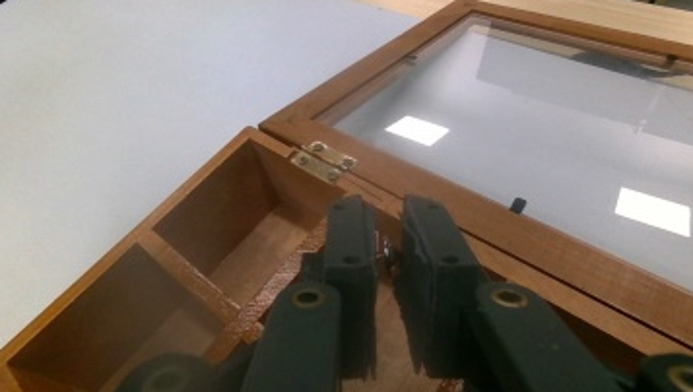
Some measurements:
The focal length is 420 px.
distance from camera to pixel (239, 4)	35 centimetres
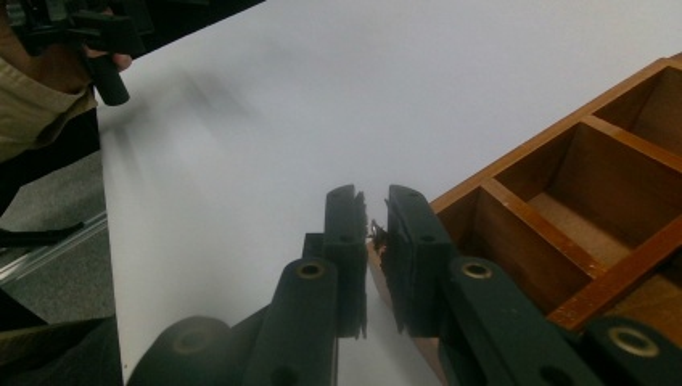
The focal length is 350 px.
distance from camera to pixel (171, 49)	46 centimetres
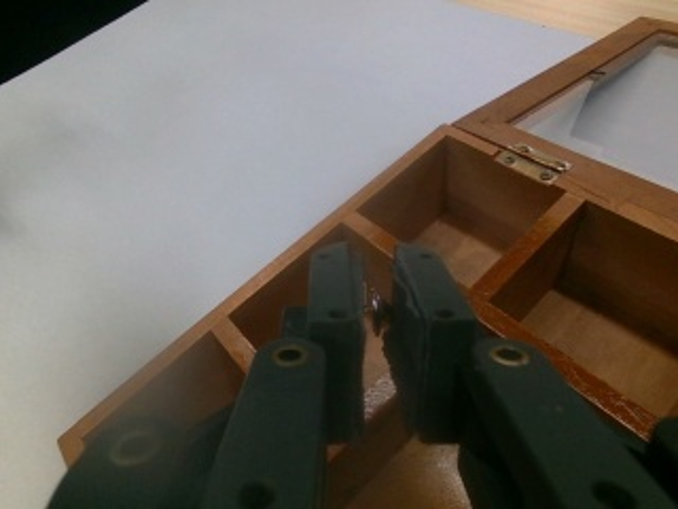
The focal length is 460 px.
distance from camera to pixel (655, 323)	18 centimetres
